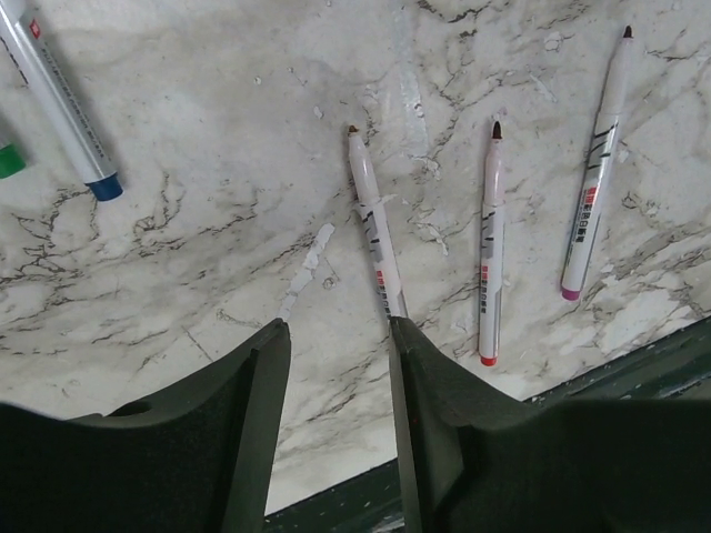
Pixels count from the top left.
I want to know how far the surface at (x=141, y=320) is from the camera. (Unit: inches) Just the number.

7.2

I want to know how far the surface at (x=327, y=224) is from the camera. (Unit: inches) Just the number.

7.3

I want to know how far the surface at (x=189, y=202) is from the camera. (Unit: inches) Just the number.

6.4

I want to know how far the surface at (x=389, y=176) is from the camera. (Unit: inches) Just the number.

7.1

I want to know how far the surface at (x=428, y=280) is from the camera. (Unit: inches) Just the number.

8.5

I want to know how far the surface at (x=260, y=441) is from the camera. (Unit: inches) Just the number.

4.1

